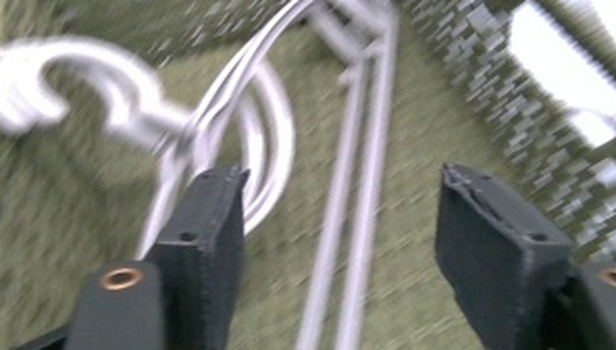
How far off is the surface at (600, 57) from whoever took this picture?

That's 7.3 in.

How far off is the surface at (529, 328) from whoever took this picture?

That's 2.9 in.

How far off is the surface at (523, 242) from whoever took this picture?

That's 2.8 in.

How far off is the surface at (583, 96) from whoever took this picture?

That's 8.3 in.

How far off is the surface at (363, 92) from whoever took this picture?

That's 12.7 in.

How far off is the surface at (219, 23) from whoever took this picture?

That's 13.5 in.

